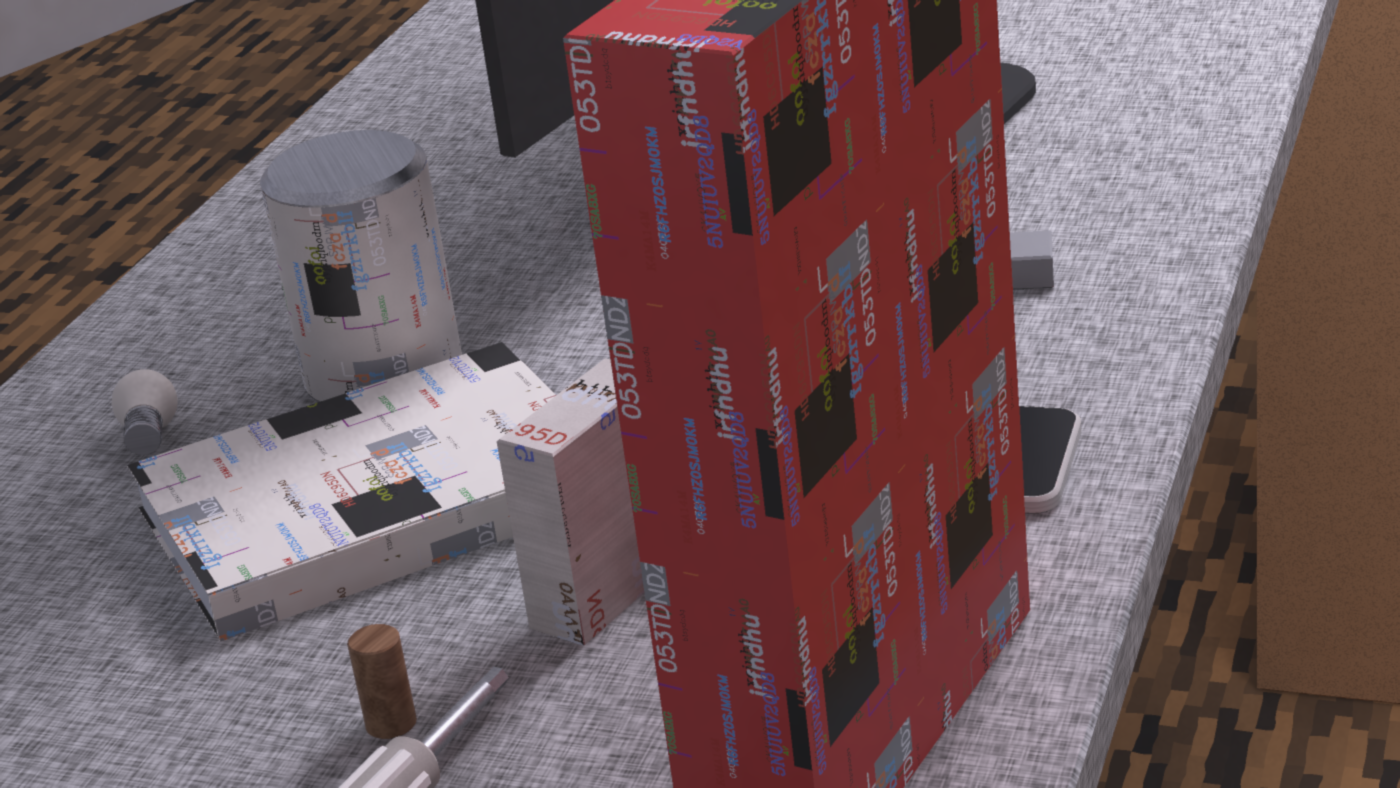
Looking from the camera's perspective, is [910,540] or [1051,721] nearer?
[910,540]

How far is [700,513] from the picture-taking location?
2.446ft

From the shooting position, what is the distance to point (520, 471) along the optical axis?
35.90 inches

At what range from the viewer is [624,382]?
0.735 m

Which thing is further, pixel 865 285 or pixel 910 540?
pixel 910 540

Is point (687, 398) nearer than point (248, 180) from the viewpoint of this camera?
Yes

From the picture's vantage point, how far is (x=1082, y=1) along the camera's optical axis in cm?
145.8

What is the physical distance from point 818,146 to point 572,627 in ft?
0.949

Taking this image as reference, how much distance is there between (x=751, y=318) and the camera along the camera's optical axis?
2.293 feet

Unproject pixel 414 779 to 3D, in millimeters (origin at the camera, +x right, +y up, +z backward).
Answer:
(-98, -133, -852)

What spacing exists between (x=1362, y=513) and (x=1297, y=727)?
221 mm

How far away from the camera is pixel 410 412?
1.068 meters

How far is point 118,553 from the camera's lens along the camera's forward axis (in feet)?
3.400

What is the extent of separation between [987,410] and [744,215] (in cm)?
20.3

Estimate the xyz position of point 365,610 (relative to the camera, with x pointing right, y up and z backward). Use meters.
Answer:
(-0.132, -0.086, -0.978)

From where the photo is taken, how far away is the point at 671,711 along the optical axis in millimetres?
795

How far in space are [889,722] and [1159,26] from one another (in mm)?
698
